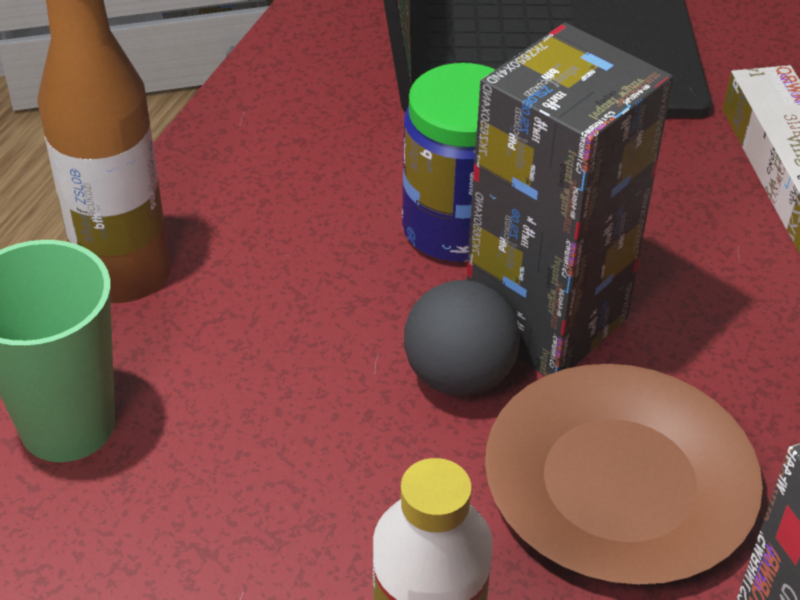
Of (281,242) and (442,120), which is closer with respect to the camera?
(442,120)

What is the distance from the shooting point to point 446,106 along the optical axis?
0.82 metres

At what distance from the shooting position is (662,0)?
3.536 feet

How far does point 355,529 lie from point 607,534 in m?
0.13

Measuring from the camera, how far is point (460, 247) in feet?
2.85

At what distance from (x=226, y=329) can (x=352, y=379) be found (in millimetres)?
87

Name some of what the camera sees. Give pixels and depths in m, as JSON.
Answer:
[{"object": "plate", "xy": [623, 474], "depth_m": 0.761}, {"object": "box", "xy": [565, 189], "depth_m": 0.715}]

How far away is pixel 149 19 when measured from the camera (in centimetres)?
246.0

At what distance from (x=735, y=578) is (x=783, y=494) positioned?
0.513 feet

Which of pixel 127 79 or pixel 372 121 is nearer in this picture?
pixel 127 79

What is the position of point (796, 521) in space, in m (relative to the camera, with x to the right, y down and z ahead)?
(0.165, 0.092, 0.573)

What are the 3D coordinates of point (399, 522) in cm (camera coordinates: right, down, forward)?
(0.0, 9.7, 60.2)

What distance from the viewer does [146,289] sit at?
0.85 meters

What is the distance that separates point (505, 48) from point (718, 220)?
0.725 ft

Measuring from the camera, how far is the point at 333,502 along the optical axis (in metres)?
0.75

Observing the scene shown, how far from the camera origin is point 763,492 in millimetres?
759

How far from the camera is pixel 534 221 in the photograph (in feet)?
2.45

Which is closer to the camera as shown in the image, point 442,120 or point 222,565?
point 222,565
